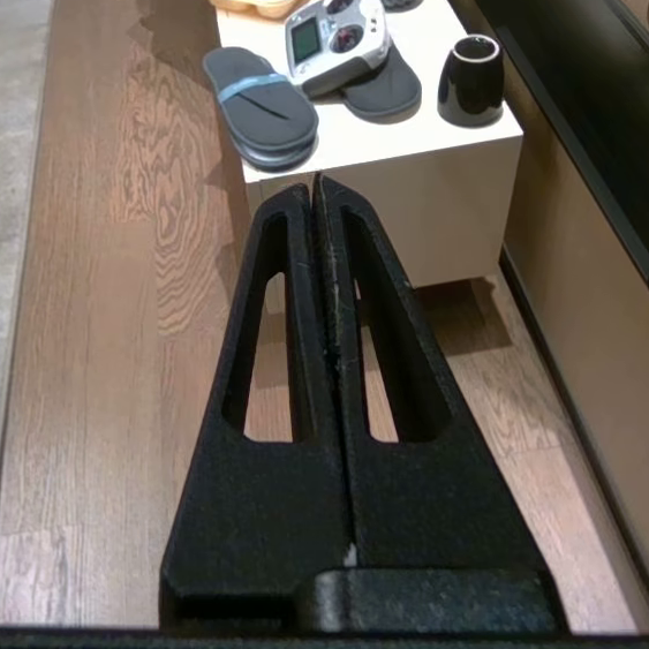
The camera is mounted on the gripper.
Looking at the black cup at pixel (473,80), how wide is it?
About 8.3 cm.

